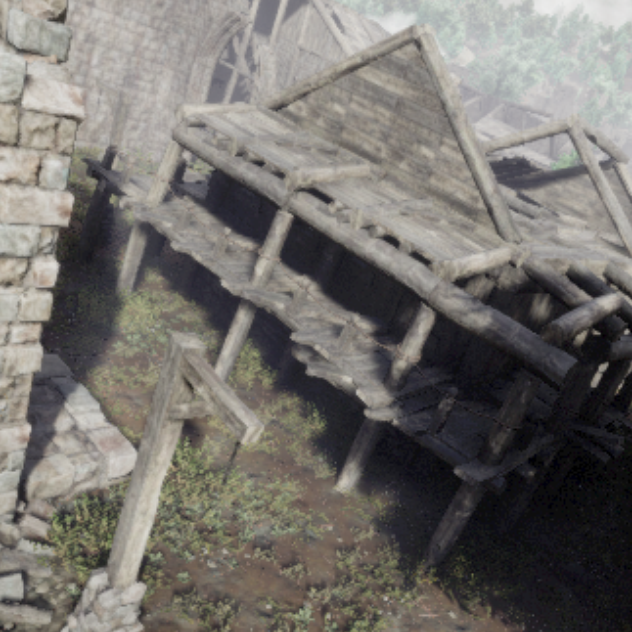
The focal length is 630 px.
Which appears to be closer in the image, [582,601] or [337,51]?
[582,601]

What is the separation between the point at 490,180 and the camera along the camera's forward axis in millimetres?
13453

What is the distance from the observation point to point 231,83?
142 feet

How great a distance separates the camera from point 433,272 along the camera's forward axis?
1191 cm

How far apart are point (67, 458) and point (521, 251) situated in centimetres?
951

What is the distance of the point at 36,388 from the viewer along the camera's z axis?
39.6 ft

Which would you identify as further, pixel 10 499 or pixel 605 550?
pixel 605 550

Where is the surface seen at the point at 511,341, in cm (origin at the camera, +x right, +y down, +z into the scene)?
(339, 46, 1062)

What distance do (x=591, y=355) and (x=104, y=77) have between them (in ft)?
88.2

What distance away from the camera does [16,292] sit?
7831mm

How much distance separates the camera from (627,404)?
15.7 m

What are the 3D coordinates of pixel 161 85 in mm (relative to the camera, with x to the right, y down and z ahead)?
(-7580, -11314, 32992)

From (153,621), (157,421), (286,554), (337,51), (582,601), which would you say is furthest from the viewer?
(337,51)

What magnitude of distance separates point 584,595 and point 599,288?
6699 millimetres

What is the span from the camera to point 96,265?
64.2 ft

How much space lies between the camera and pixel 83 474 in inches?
419

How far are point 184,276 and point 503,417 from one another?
11.6 metres

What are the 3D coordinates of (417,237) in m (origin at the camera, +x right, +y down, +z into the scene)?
(2.05, -1.50, 12.53)

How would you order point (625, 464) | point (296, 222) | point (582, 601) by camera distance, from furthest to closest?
point (625, 464), point (296, 222), point (582, 601)

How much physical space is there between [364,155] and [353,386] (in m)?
6.17

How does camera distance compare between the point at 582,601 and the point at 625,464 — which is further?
the point at 625,464

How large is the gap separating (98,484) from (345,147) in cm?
995

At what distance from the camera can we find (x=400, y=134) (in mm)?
14997
